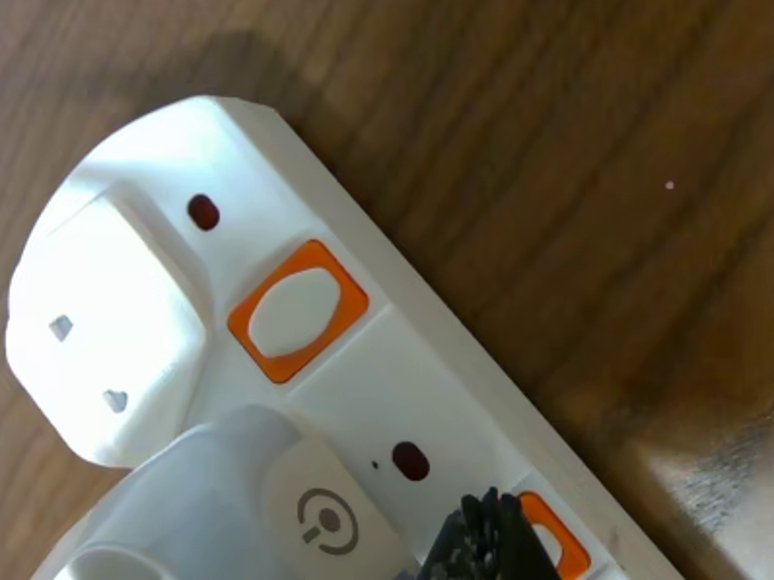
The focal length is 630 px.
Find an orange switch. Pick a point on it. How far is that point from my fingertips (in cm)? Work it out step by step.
Where the fingertips would meet: pixel (453, 566), depth: about 9.5 cm
Orange switch: pixel (574, 559), depth: about 9.9 cm
Ahead = object depth - fingertip depth = 9.9 - 9.5 = 0.4 cm
Right of the fingertips: about 1.9 cm
Down from the fingertips: about 0.0 cm
Total distance = sqrt(ahead^2 + right^2 + down^2) = sqrt(0.4^2 + 1.9^2 + 0.0^2) = 1.9 cm
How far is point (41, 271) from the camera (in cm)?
11.8
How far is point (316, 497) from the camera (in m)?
0.082
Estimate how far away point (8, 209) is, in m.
0.161
